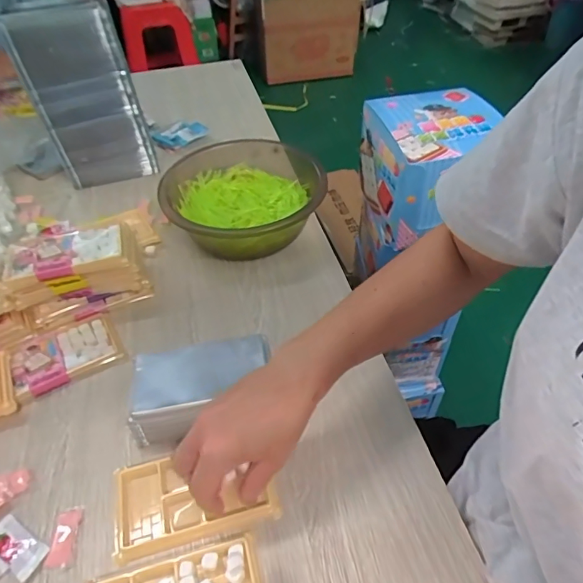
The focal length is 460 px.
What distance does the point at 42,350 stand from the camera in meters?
0.515

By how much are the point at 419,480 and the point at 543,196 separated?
0.267m

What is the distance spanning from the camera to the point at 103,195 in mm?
780

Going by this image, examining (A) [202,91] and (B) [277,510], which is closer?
(B) [277,510]

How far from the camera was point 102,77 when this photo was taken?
0.676 meters

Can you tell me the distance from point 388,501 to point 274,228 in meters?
0.320

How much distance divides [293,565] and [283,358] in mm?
167

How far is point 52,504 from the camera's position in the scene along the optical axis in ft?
1.343

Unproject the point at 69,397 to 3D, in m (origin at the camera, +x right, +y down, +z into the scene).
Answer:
(-0.239, 0.114, 0.491)

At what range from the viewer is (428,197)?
546mm

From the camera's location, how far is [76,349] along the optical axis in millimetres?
518

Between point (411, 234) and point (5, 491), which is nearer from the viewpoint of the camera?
point (5, 491)

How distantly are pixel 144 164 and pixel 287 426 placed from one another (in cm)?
58.9

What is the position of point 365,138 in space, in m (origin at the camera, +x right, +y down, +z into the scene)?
(0.105, -0.218, 0.649)

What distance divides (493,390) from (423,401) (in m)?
0.139

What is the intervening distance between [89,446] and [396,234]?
42.4cm

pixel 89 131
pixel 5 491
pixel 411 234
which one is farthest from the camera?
pixel 89 131

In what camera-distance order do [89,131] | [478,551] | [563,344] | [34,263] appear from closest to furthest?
[563,344] < [478,551] < [34,263] < [89,131]

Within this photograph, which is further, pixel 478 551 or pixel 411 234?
pixel 411 234

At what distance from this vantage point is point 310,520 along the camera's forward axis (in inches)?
15.34

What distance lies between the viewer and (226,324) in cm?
54.8

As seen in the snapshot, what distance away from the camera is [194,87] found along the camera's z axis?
120.9 centimetres

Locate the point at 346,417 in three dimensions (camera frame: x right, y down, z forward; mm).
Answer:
(55, 125, 453)
